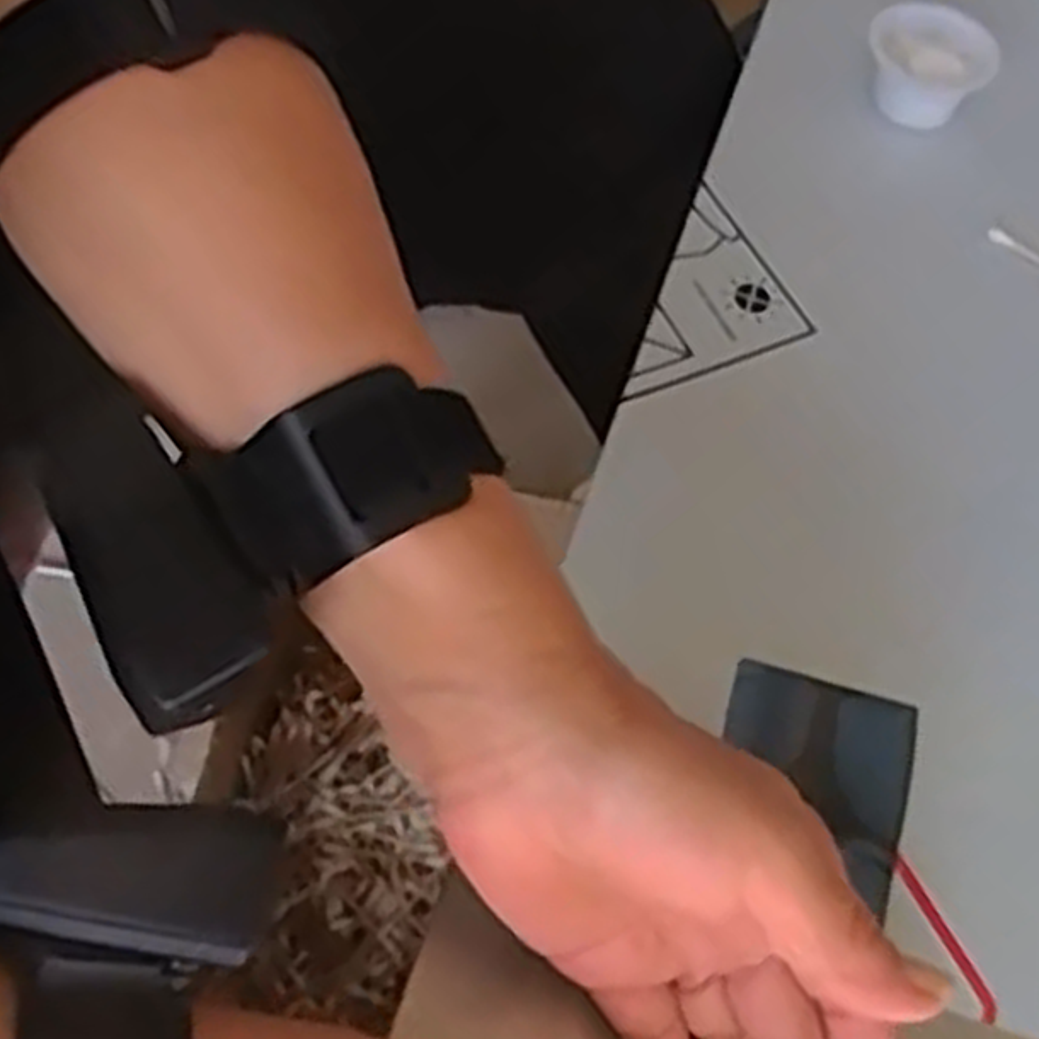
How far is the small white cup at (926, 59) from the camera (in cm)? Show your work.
Opposite edges: (871, 63), (1000, 63)
Actual size: about 5.5 cm
Size in the image = 1000 - 871 = 129 px
Focal length: about 1310 px
Depth = focal length * actual size / size in the image = 1310 * 5.5 / 129 = 55.9 cm
